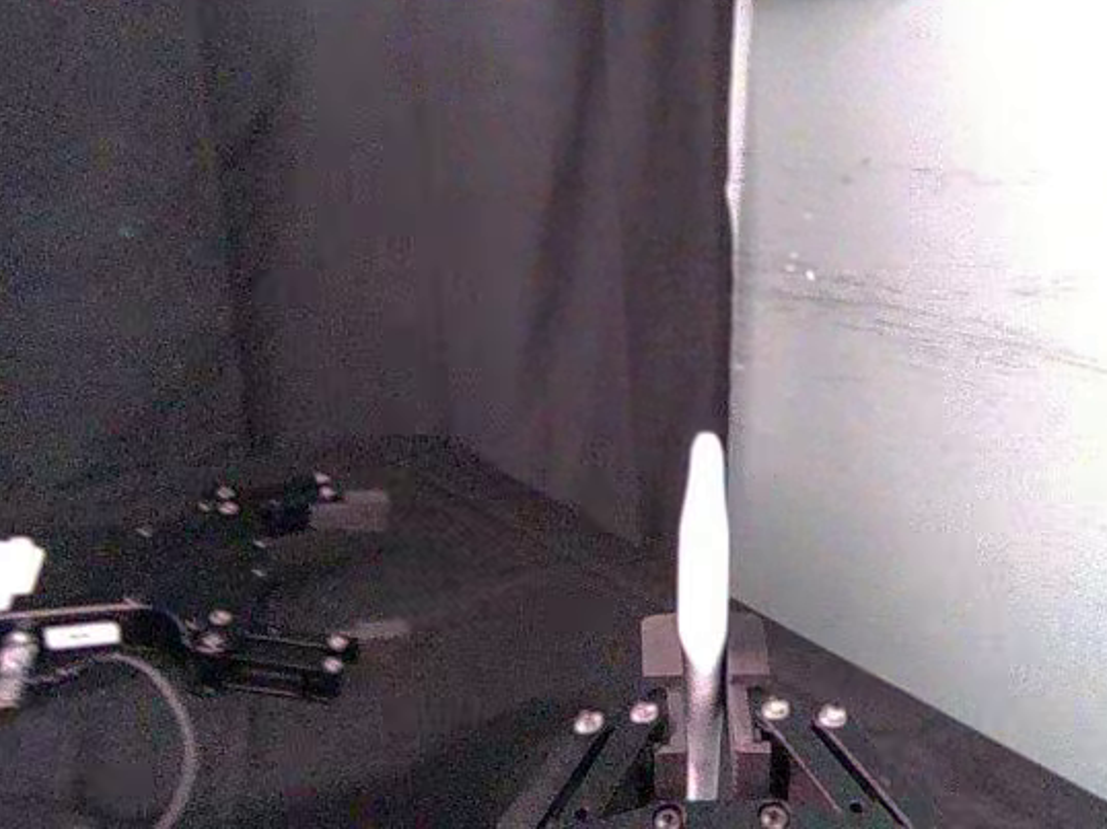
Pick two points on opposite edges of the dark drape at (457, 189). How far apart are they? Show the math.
Real size ≈ 47.2 cm
Edges: (225, 189), (721, 189)
Apparent size = 721 - 225 = 496 px
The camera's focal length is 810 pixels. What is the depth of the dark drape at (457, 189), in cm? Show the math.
Depth = focal length × real size / apparent size = 810 × 47.2 / 496 = 77.1 cm
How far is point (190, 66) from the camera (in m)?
0.66
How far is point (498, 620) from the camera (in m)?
0.51
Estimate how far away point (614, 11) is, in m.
0.81
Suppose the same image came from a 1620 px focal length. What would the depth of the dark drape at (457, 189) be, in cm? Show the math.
Depth = focal length × real size / apparent size = 1620 × 47.2 / 496 = 154.2 cm
